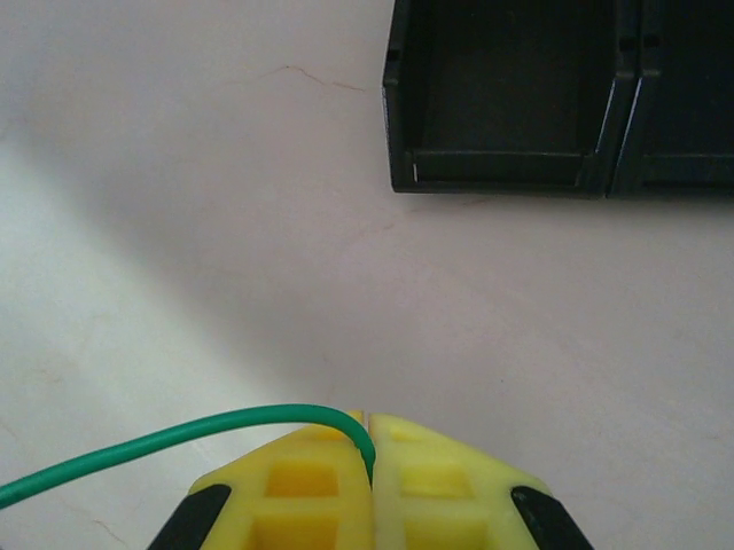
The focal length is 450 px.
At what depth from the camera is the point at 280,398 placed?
0.971 ft

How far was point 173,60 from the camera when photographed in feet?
1.246

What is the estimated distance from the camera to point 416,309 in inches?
11.27

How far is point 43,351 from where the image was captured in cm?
35.0

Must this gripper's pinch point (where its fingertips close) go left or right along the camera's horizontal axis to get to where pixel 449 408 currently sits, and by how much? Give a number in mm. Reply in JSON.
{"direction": "right", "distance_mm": 49}

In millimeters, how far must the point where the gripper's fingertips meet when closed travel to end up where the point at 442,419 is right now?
188

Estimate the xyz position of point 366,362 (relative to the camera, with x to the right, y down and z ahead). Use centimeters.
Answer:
(0.1, 5.6, 28.7)

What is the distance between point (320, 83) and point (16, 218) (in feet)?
0.944

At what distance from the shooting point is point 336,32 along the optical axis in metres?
0.346

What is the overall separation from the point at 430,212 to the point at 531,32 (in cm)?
14.3

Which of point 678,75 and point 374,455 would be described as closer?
point 374,455

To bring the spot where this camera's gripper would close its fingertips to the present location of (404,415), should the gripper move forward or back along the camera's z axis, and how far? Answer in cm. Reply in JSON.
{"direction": "forward", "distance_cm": 18.1}

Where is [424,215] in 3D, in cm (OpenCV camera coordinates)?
(4.0, -3.9, 29.8)

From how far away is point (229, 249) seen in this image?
328 millimetres

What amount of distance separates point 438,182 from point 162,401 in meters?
0.241

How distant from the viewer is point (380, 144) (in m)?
0.317

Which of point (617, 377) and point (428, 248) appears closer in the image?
point (617, 377)

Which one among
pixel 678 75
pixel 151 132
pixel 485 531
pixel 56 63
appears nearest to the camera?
pixel 485 531

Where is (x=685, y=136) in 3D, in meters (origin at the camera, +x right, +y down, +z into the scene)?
(0.189, -0.082, 0.264)

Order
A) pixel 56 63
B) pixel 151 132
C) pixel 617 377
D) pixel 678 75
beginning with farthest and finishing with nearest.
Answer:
pixel 56 63, pixel 151 132, pixel 678 75, pixel 617 377

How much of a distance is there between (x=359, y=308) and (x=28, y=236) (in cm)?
29.8

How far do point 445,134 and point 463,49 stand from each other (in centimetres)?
6.6

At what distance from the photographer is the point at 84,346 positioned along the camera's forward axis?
1.119ft

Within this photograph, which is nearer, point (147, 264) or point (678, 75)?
point (678, 75)

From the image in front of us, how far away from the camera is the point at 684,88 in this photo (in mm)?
273

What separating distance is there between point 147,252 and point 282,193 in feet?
0.384

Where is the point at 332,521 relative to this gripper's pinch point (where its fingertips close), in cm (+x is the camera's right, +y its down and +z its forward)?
(-0.6, -0.2, -3.6)
